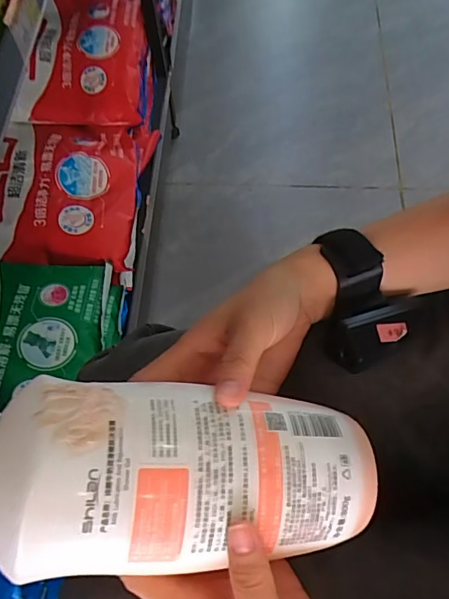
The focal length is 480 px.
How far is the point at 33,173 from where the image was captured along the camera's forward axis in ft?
2.38

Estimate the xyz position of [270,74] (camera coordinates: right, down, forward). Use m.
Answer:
(0.109, -0.532, 1.166)

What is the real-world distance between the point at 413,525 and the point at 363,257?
0.20 m

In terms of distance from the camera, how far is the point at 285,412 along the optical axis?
0.26 meters

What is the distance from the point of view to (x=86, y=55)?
31.82 inches

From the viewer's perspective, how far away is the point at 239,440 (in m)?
0.23

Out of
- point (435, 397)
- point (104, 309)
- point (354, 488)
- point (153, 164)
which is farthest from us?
point (153, 164)

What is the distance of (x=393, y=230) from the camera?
13.44 inches

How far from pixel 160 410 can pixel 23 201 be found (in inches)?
22.52

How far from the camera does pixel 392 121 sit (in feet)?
3.47

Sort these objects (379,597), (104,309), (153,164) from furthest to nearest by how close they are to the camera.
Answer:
(153,164)
(104,309)
(379,597)

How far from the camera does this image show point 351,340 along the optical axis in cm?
31.4

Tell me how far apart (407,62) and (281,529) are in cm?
119.7

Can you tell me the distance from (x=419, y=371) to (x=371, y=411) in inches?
1.88

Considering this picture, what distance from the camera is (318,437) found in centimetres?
25.1

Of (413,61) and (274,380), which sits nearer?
(274,380)

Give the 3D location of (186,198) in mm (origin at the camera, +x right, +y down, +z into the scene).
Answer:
(-78, -206, 996)

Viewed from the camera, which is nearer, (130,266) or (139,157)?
(130,266)

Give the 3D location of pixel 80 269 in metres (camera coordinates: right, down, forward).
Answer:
(-0.196, -0.040, 0.663)

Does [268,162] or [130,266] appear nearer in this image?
[130,266]

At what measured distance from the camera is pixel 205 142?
1.08m

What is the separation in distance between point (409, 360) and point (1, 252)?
568mm

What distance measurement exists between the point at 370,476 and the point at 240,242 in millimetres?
728
